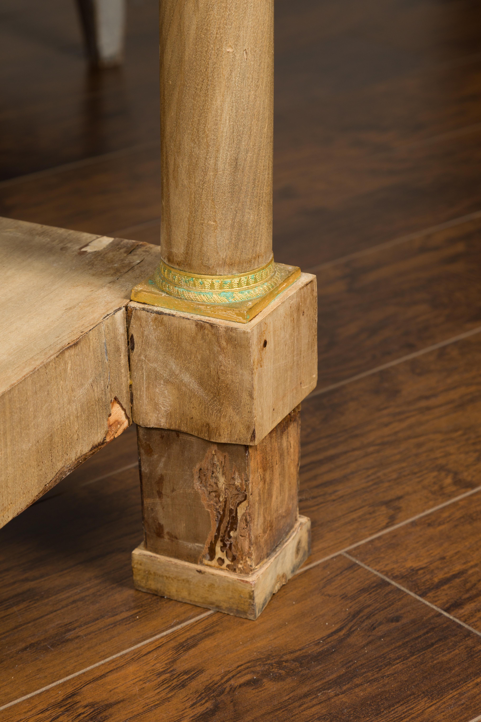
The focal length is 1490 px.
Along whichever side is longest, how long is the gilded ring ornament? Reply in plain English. 0.07 m or so.
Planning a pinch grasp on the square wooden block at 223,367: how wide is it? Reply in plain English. About 0.07 m, judging by the image.
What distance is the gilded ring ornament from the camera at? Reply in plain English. Its depth is about 0.84 m.
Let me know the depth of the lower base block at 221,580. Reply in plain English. Depth: 0.92 m.
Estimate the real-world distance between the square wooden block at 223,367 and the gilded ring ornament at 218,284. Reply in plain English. It comes to 0.05 m.
